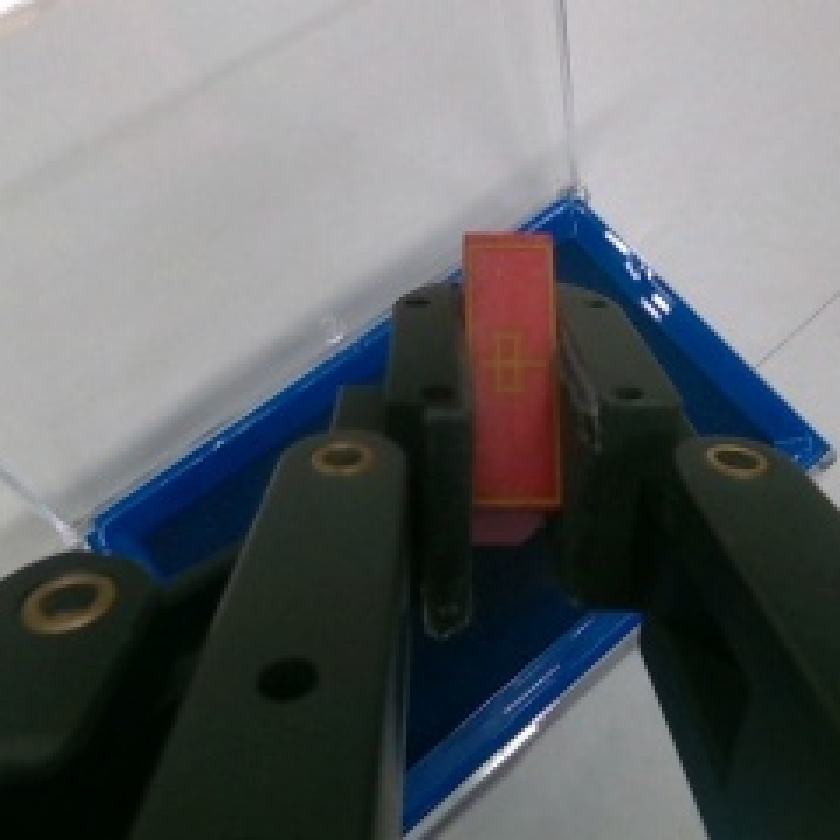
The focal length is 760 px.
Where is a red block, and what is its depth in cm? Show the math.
Position in the image: (509, 257)
Opposite edges: (507, 234), (518, 507)
Size in pixels = √((518 − 507)² + (507 − 234)²) = 273 px
Real size ≈ 3.7 cm
Distance from the camera = focal length × real size ÷ size in pixels = 760 × 3.7 ÷ 273 = 10.3 cm
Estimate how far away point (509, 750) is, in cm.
14.2
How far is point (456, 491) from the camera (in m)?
0.088
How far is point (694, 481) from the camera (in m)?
0.076
